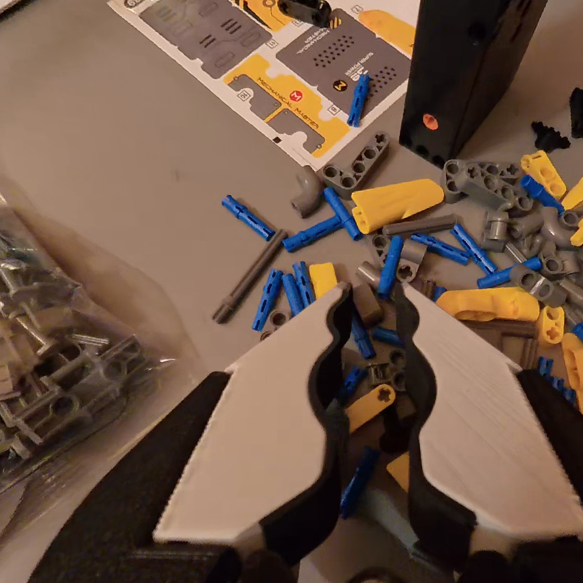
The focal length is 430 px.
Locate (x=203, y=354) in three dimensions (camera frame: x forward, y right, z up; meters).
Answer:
(0.163, -0.028, -0.024)

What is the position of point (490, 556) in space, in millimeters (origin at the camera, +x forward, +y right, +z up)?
(52, 28, -37)

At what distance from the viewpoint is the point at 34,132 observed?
209mm

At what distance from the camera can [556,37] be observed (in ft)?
0.634

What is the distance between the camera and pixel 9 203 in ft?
0.651

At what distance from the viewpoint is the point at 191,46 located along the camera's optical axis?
0.217 m

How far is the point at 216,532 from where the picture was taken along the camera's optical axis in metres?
0.064

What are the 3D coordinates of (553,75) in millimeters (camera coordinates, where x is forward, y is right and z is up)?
(186, 123, 99)

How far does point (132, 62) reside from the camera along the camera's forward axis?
0.712 feet

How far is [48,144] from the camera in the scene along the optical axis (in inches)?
8.11

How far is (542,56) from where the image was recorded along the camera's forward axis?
190 millimetres

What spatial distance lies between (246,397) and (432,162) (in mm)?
136

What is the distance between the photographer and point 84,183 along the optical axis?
0.645 ft
